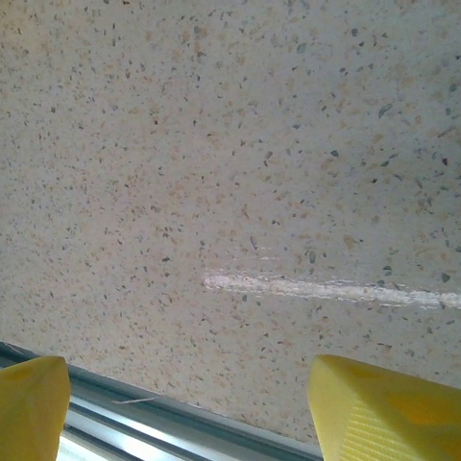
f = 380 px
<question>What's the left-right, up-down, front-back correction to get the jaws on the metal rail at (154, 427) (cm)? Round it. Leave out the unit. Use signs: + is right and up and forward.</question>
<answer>-2, -17, 11</answer>
